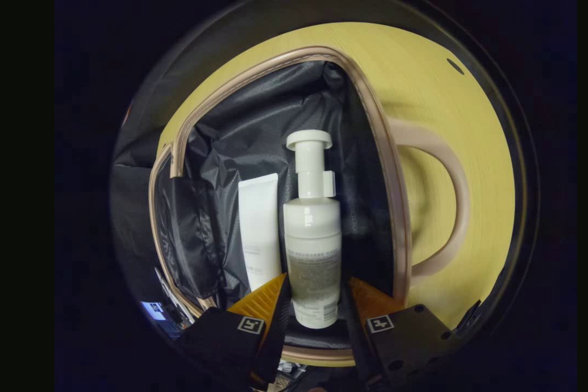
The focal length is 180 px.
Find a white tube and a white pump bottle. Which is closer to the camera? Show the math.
White tube: at (258, 188), depth: about 19.7 cm
White pump bottle: at (312, 211), depth: about 10.0 cm
Compare the depths: 10.0 < 19.7
Closer to the camera: white pump bottle
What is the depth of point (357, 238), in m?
0.151
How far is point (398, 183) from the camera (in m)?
0.093
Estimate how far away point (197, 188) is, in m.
0.230
